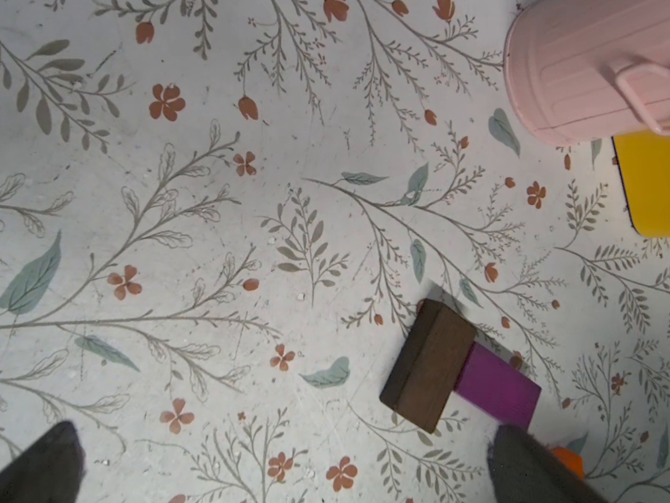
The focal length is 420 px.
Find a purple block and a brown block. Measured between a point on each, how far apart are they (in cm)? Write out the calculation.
Purple block: at (493, 386), depth ~ 23.7 cm
Brown block: at (431, 360), depth ~ 22.2 cm
Offset in the image plane ~ 4.4 cm
Depth offset = 23.7 - 22.2 = 1.5 cm
Straight-line distance = sqrt(offset in the image plane**2 + depth offset**2) = sqrt(4.4**2 + 1.5**2) = 4.6 cm
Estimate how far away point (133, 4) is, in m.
0.191
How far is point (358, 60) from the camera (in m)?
0.230
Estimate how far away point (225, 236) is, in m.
0.202
